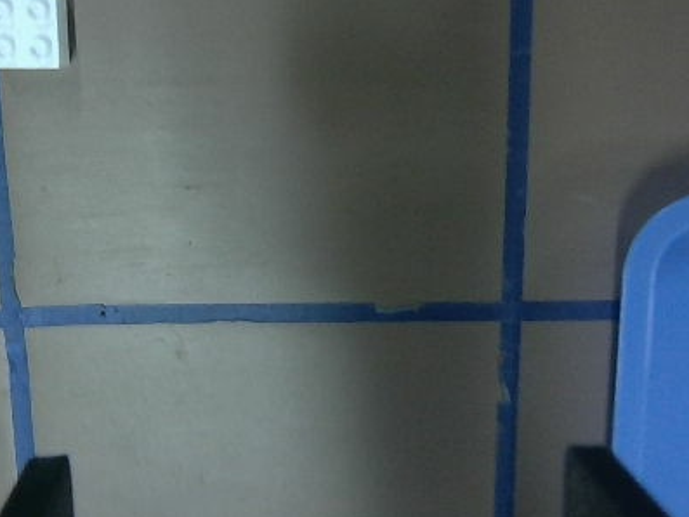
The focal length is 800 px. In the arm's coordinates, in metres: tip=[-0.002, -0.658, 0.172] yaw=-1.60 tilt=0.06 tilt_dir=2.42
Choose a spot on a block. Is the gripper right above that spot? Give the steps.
Block: at (23, 21)
Spot straight below the gripper: (297, 224)
Error right in the image ≈ -0.123 m
Error up in the image ≈ 0.097 m
Image right, in the arm's axes = (cos(yaw), sin(yaw)) = (cos(-1.60), sin(-1.60)) = (-0.029, -1.000)
Image up, in the arm's axes = (-sin(yaw), cos(yaw)) = (1.000, -0.029)
Move = error right × image right + error up × image up = -0.123 × (-0.029, -1.000) + 0.097 × (1.000, -0.029) = (0.101, 0.120) m
New position = tip + move = (-0.002, -0.658) + (0.101, 0.120) = (0.099, -0.538) m
Distance to move = √(0.101² + 0.120²) = 0.157 m
Lined up (within 0.02 m)? 0.157 ≥ 0.02, so no
